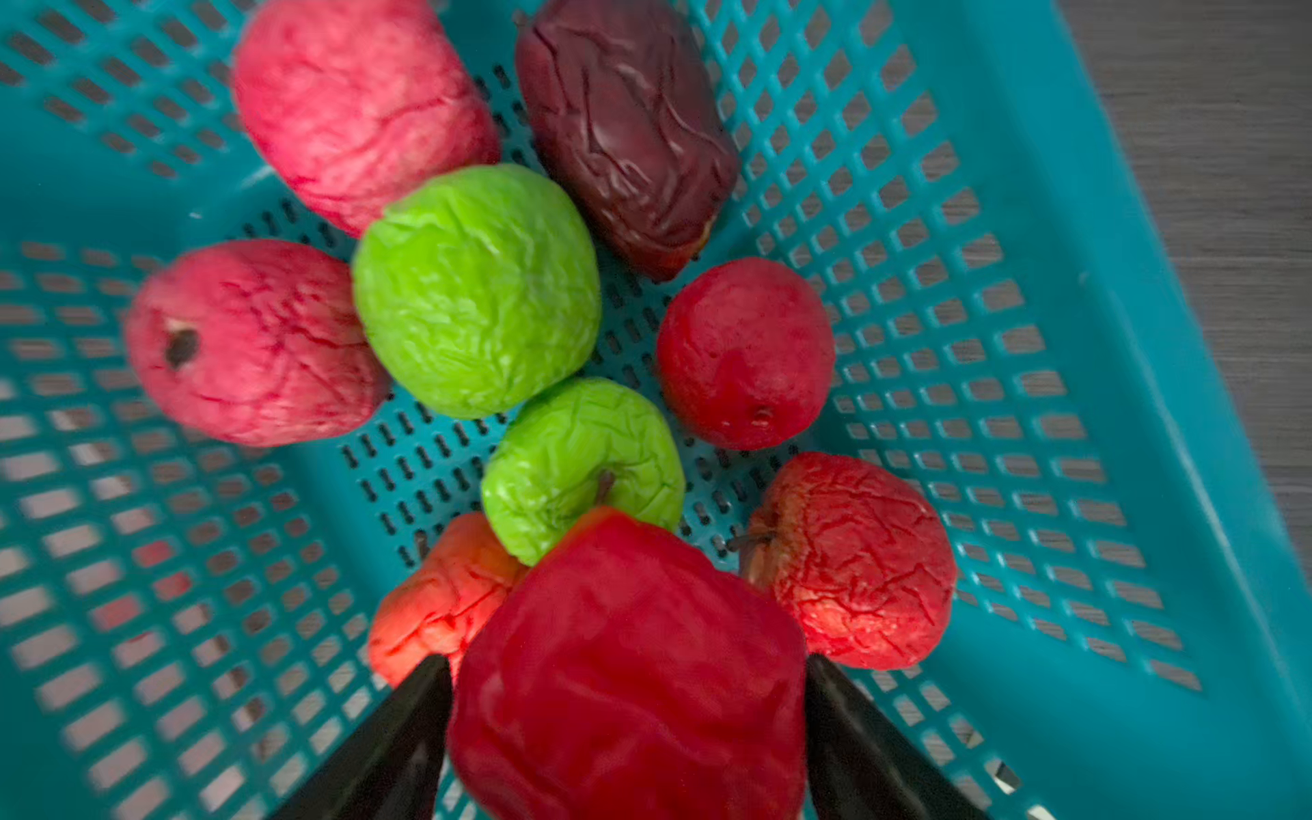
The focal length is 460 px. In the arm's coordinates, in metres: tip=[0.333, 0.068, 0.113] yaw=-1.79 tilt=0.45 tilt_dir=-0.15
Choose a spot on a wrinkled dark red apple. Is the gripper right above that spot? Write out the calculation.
Wrinkled dark red apple: at (631, 675)
Where the gripper would land: (641, 674)
Gap right in the picture ~ -0.001 m
Gap up in the picture ~ 0.013 m
Picture right, in the arm's axes = (cos(yaw), sin(yaw)) = (cos(-1.79), sin(-1.79)) = (-0.217, -0.976)
Picture up, in the arm's axes = (-sin(yaw), cos(yaw)) = (0.976, -0.217)
Move = gap right * picture right + gap up * picture up = -0.001 * (-0.217, -0.976) + 0.013 * (0.976, -0.217) = (0.013, -0.002) m
Goal = tip + move = (0.333, 0.068) + (0.013, -0.002) = (0.346, 0.066) m
Length of the move = sqrt(0.013**2 + (-0.002)**2) = 0.013 m
Lined up (within 0.02 m)? 0.013 < 0.02, so yes
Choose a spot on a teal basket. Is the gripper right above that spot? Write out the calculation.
Teal basket: at (1028, 283)
Where the gripper would land: (641, 674)
Gap right in the picture ~ 0.079 m
Gap up in the picture ~ 0.076 m
Picture right, in the arm's axes = (cos(yaw), sin(yaw)) = (cos(-1.79), sin(-1.79)) = (-0.217, -0.976)
Picture up, in the arm's axes = (-sin(yaw), cos(yaw)) = (0.976, -0.217)
Move = gap right * picture right + gap up * picture up = 0.079 * (-0.217, -0.976) + 0.076 * (0.976, -0.217) = (0.057, -0.094) m
Goal = tip + move = (0.333, 0.068) + (0.057, -0.094) = (0.390, -0.026) m
Length of the move = sqrt(0.057**2 + (-0.094)**2) = 0.110 m
Lined up (within 0.02 m)? 0.110 >= 0.02, so no
